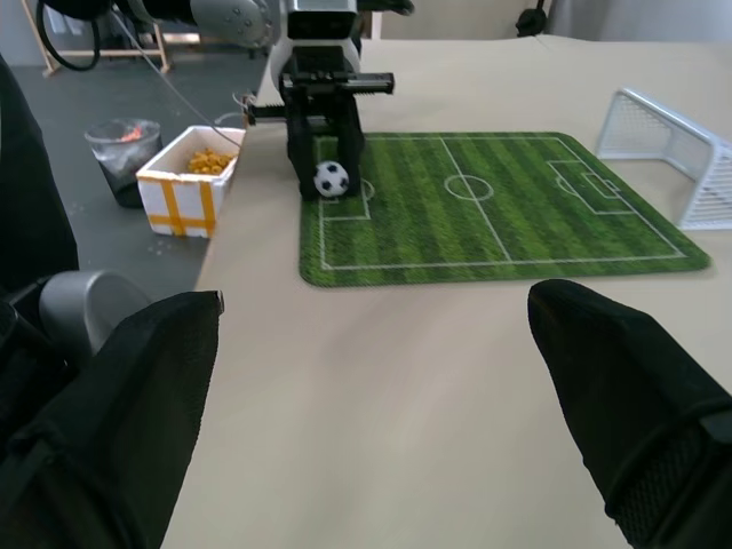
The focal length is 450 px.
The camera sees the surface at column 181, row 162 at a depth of 57.0 in.
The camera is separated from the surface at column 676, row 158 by 13.8 in.
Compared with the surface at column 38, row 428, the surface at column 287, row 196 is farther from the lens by 9.6 in.
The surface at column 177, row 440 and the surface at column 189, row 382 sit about 0.4 in from each other.
